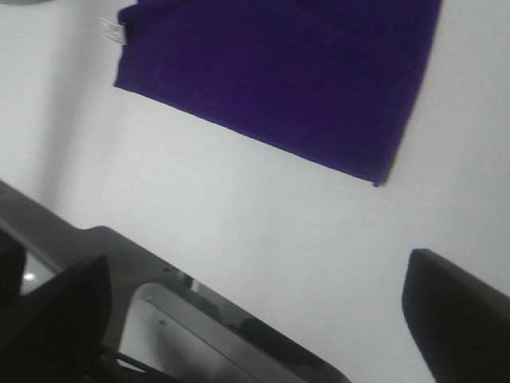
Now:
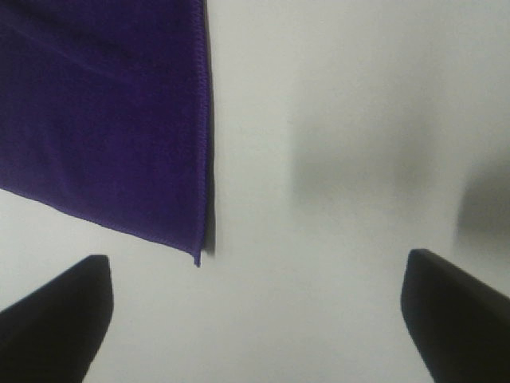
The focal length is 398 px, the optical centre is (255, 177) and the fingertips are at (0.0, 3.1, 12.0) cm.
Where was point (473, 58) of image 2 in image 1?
out of view
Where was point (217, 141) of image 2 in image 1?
[416, 107]
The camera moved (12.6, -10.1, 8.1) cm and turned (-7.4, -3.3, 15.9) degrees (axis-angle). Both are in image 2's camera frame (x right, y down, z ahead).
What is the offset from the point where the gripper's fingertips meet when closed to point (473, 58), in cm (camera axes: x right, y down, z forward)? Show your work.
In image 1: out of view, so can't triangulate
Depth by eye ≈ 12.7 cm
Right of the camera = (x - centre x) * depth / focal length = (473 - 255) * 12.7 / 398 = 7.0 cm
Down from the camera = (y - centre y) * depth / focal length = (58 - 177) * 12.7 / 398 = -3.8 cm
From the fingertips = (right, down, depth) - fingertips = (7.0, -3.8, 12.7) - (0.0, 3.1, 12.0) = (7.0, -6.9, 0.7) cm
Is that point where the fingertips would close? no
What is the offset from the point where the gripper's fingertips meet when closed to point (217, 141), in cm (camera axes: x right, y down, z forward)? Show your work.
In image 1: (416, 107)
Lens distortion: small
Corrected for the turn = (416, 107) rotated by (7.4, 3.3, -15.9) degrees = (415, 3)
Disparity in x = 415 - 217 = 198 px
Pixels from centre = 415 - 255 = 160 px
Depth = (focal length * move right - pixels from centre * move ahead) / disparity = (398 * 12.6 - 160 * 8.1) / 198 = (5014.8 - 1296) / 198 = 3718.8 / 198 = 18.8 cm
Right of the camera = (x - centre x) * depth / focal length = (217 - 255) * 18.8 / 398 = -1.8 cm
Down from the camera = (y - centre y) * depth / focal length = (141 - 177) * 18.8 / 398 = -1.7 cm
From the fingertips = (right, down, depth) - fingertips = (-1.8, -1.7, 18.8) - (0.0, 3.1, 12.0) = (-1.8, -4.8, 6.8) cm
Is that point where the fingertips would close? no
